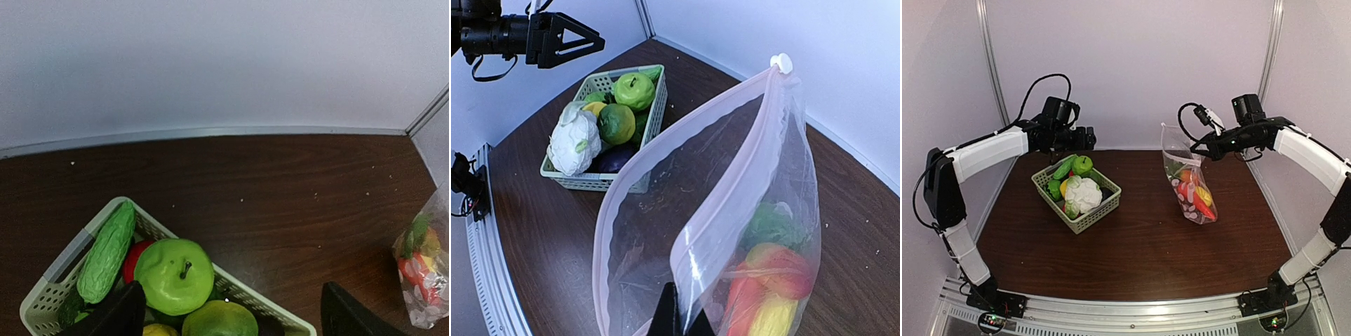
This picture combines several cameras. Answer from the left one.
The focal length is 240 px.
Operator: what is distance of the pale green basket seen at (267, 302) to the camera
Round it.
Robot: The depth is 23 cm.
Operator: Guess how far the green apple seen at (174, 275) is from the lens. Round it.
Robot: About 19 cm from the camera.
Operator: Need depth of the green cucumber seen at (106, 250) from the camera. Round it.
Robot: It's 23 cm away.
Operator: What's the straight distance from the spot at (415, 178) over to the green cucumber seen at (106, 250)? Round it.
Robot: Roughly 70 cm.
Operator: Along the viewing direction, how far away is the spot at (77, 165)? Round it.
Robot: It's about 36 cm away.
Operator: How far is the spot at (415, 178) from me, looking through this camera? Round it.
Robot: Maybe 50 cm.
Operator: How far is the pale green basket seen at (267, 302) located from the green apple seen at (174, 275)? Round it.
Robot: Roughly 11 cm.
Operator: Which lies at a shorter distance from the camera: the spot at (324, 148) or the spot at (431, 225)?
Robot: The spot at (431, 225), I think.
